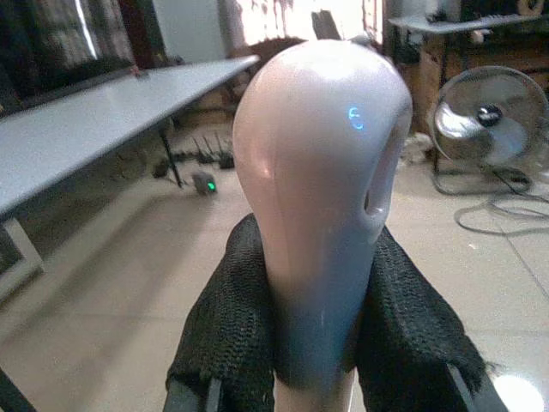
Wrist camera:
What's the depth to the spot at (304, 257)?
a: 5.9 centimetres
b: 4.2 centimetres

a: 5.9 centimetres

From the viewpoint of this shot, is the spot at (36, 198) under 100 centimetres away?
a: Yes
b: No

a: Yes

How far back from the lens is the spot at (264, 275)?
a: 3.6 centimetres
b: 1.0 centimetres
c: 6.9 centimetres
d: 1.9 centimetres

c: 6.9 centimetres

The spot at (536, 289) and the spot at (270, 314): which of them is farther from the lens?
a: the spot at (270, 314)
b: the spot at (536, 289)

b: the spot at (536, 289)

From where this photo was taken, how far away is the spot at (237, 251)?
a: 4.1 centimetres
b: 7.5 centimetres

b: 7.5 centimetres

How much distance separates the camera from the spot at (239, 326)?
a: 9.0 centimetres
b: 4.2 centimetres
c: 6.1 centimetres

c: 6.1 centimetres

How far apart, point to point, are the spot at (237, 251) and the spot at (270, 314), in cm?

1.6 centimetres

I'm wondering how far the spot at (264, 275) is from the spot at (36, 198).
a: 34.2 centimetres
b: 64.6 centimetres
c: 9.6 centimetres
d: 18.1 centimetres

b: 64.6 centimetres

